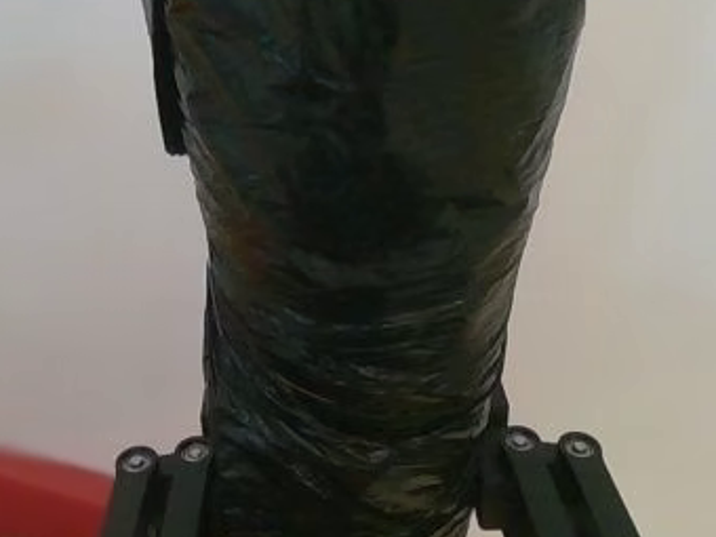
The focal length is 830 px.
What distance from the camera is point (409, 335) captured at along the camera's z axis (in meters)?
0.107

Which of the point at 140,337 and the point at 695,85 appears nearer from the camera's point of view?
the point at 695,85

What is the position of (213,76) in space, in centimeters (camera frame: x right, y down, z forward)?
(-1.6, -2.1, 8.7)

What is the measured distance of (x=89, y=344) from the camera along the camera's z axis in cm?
33.2

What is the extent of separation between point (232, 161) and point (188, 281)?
0.733 feet

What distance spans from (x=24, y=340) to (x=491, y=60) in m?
0.306

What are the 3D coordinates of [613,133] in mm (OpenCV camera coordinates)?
(72, -38, 233)

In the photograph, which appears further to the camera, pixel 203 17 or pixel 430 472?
pixel 430 472

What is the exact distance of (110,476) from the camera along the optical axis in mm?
361

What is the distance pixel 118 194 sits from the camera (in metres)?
0.292

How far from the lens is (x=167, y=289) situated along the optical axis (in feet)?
1.005

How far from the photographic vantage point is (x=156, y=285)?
0.307m

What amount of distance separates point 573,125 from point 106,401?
0.220 metres

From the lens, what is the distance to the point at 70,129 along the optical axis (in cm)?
28.4

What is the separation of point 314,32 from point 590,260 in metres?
0.197

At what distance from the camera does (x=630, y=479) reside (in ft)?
0.953

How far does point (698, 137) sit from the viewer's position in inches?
8.95

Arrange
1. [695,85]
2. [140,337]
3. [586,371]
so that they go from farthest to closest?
1. [140,337]
2. [586,371]
3. [695,85]

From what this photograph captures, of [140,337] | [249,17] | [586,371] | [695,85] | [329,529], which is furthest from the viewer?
[140,337]

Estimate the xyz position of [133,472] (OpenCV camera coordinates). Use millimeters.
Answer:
(-39, 36, 146)

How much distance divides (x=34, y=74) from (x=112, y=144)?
0.118 feet

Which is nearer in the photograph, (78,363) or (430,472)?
(430,472)

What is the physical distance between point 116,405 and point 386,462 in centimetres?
24.0
